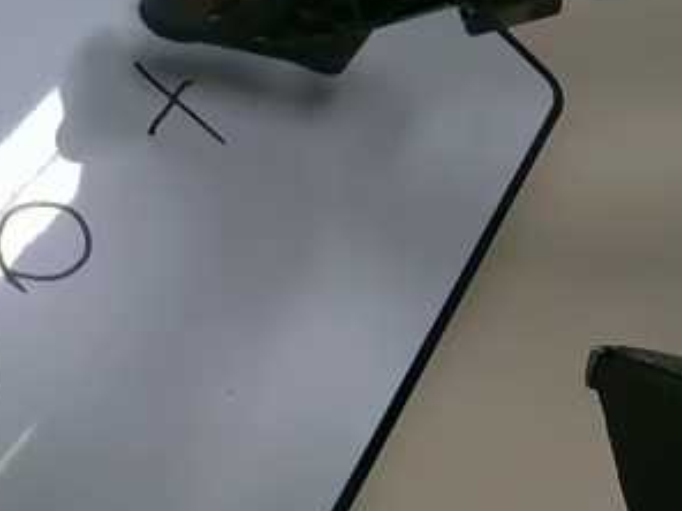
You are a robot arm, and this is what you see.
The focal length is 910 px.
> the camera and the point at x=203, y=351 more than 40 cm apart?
No
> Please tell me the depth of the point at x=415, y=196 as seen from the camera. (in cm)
Roughly 32.0 cm
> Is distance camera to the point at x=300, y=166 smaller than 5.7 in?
No
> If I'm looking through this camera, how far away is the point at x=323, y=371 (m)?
Roughly 0.274 m
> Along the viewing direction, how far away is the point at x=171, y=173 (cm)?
Roughly 26.9 cm
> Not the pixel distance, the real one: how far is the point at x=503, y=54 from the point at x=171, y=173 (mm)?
Roughly 165 mm
